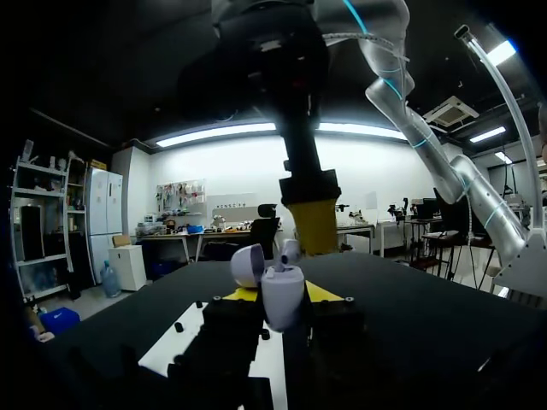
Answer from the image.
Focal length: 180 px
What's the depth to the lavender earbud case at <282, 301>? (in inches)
It's about 3.4in away.
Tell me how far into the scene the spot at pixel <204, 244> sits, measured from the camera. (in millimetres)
The camera is 2634mm from the spot at pixel <204, 244>.
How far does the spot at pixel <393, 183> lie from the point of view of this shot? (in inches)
I'd say 124.4in.
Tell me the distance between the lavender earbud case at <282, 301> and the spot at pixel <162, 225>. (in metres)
roughly 3.390m
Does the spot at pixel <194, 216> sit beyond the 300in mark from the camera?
Nope
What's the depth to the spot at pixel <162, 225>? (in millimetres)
That's 2667mm.
